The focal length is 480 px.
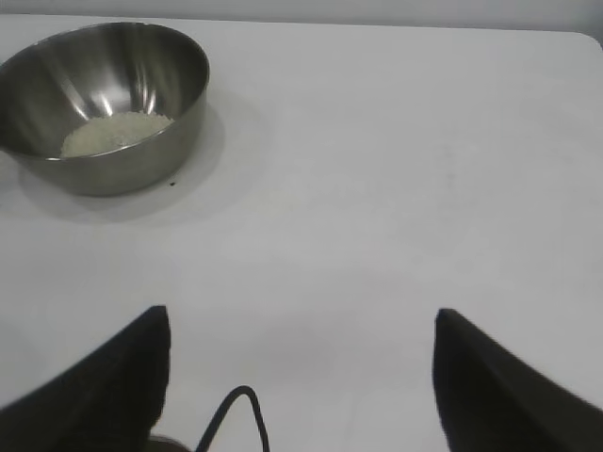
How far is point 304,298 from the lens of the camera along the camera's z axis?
375 mm

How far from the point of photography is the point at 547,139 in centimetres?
49.1

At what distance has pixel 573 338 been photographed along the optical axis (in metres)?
0.351

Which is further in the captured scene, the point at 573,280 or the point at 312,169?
the point at 312,169

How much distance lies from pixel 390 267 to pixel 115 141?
0.991ft

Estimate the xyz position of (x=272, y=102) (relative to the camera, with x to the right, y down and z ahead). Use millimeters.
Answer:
(-36, -127, 541)

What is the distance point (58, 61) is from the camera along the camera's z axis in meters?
0.483

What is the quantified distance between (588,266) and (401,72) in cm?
30.0

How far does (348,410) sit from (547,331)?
15.8cm

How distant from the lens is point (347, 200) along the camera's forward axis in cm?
44.2

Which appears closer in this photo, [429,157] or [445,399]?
[445,399]

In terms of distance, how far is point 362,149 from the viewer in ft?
1.597

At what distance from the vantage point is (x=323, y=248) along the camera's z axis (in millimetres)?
407

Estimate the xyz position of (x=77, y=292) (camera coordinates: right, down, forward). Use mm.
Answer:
(-179, 61, 384)

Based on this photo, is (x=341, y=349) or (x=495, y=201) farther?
(x=495, y=201)

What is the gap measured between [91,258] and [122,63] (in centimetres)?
21.8

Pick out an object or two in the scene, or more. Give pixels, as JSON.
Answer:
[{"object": "thin black cable", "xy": [244, 390]}]

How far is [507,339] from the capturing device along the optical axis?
0.351 metres
